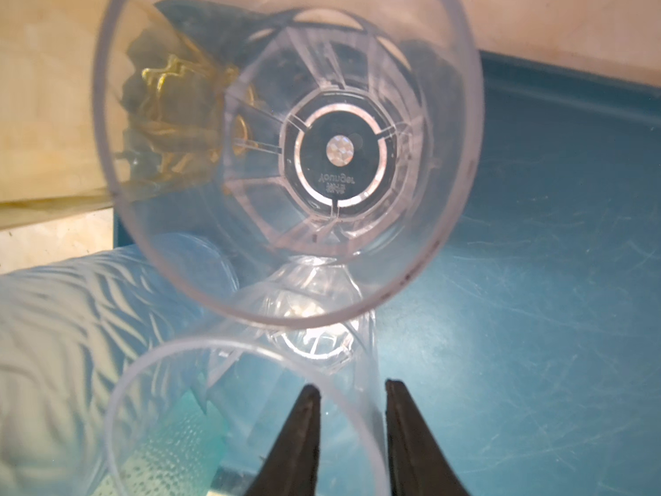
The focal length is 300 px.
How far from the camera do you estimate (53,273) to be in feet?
0.347

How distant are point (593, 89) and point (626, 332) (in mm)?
114

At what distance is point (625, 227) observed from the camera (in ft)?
0.433

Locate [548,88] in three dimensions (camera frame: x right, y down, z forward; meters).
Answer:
(0.099, -0.067, 0.126)

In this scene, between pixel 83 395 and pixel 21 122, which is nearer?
pixel 83 395

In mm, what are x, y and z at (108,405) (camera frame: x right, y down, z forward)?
(-67, 44, 95)

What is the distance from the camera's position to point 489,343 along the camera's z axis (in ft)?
0.517

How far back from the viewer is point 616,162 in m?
0.127

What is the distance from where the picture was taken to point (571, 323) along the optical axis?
14.7cm

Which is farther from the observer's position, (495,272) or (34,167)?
(34,167)

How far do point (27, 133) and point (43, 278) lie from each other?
14.3cm

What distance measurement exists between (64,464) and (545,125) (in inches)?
8.10

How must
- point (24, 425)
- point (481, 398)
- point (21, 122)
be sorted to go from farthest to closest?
point (21, 122) > point (481, 398) > point (24, 425)

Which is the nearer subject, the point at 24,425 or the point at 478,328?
the point at 24,425

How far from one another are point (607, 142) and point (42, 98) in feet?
0.980

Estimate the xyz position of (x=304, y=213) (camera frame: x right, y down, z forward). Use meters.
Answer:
(-0.013, -0.017, 0.158)

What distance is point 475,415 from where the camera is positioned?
0.169 metres

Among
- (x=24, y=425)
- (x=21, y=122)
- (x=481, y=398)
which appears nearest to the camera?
(x=24, y=425)

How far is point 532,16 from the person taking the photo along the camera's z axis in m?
0.124

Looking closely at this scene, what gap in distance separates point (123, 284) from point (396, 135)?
130 millimetres

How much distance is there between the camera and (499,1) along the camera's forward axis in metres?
0.125

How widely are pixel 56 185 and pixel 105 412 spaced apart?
6.34 inches

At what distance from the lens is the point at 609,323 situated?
5.64 inches
